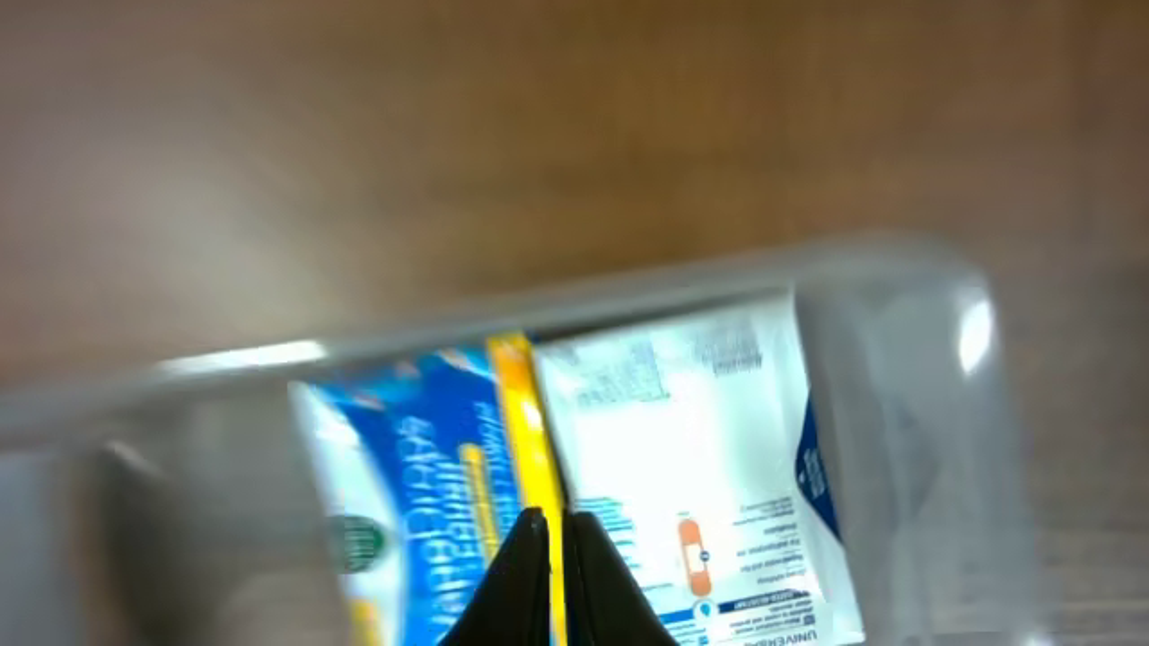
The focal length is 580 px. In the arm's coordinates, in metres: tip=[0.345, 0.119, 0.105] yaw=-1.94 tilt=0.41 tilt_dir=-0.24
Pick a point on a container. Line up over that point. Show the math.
Container: pixel (166, 549)
Going straight down, the gripper lands at: (585, 429)
Gap right in the picture ~ -0.175 m
Gap up in the picture ~ -0.064 m
Picture right, in the arm's axes = (cos(yaw), sin(yaw)) = (cos(-1.94), sin(-1.94)) = (-0.361, -0.933)
Picture up, in the arm's axes = (-sin(yaw), cos(yaw)) = (0.933, -0.361)
Move = gap right * picture right + gap up * picture up = -0.175 * (-0.361, -0.933) + (-0.064) * (0.933, -0.361) = (0.003, 0.186) m
Target = tip + move = (0.345, 0.119) + (0.003, 0.186) = (0.348, 0.305) m
Length of the move = sqrt(0.003**2 + 0.186**2) = 0.186 m
Lined up already (within 0.02 m)? 0.186 >= 0.02, so no
